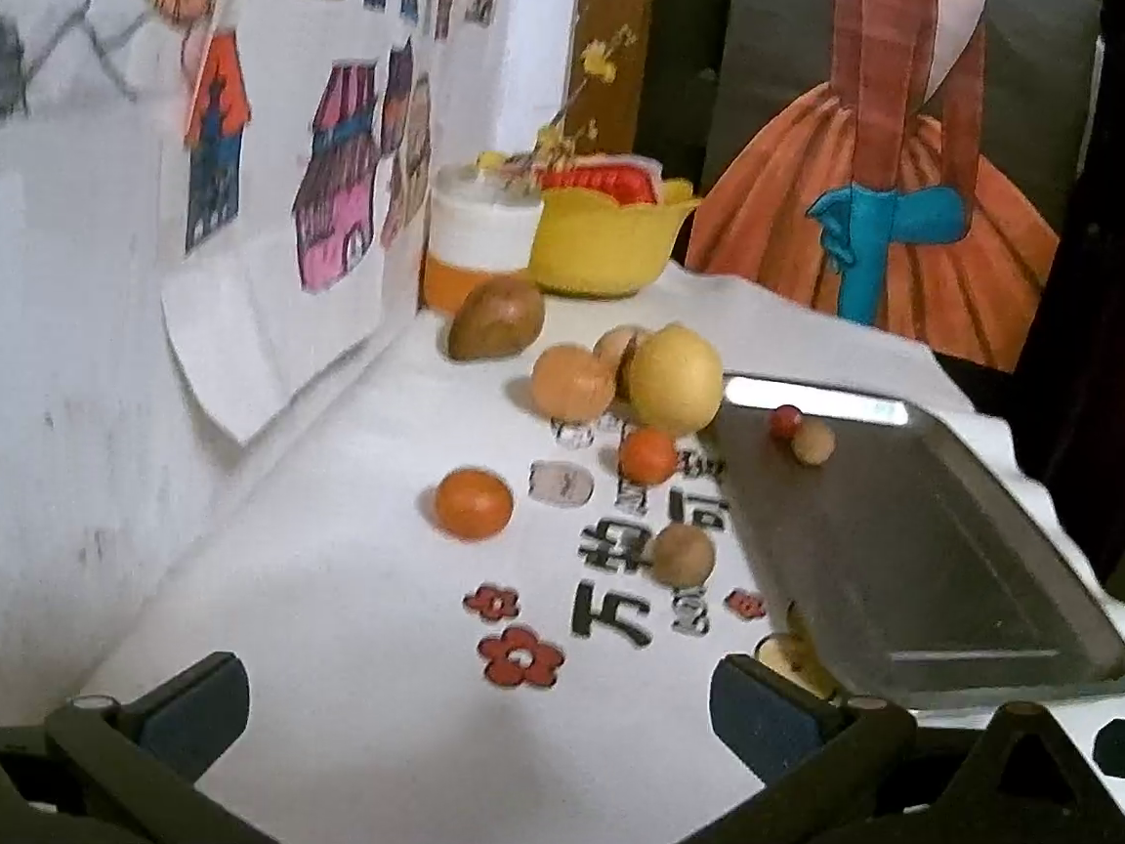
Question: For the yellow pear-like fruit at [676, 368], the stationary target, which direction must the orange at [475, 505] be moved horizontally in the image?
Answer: right

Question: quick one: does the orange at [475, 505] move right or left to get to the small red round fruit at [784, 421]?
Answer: right

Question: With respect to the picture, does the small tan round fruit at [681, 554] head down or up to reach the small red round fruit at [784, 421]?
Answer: up

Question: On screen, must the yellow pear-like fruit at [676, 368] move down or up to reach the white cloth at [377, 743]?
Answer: down

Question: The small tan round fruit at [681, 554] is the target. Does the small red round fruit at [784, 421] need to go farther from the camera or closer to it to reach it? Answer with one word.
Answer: closer

